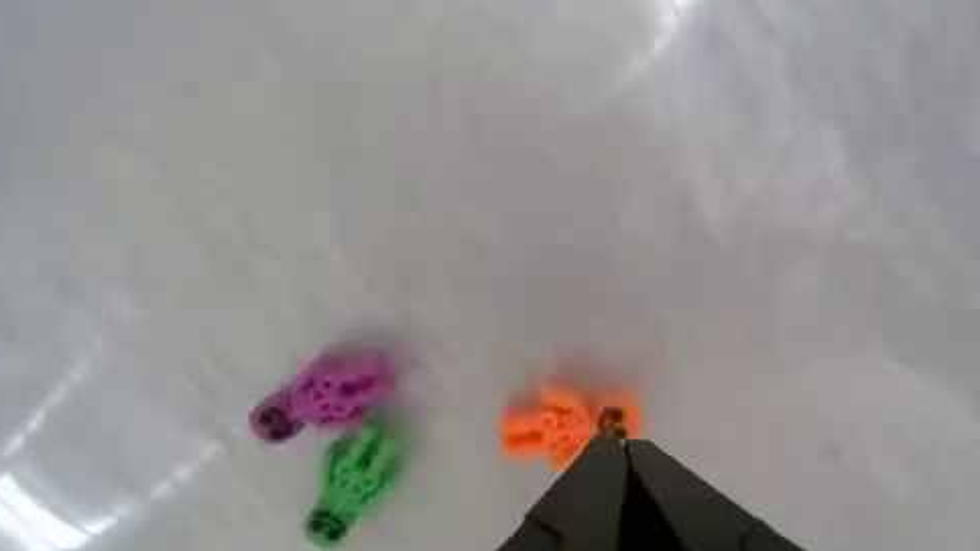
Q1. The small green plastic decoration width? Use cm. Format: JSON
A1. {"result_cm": 1.6}

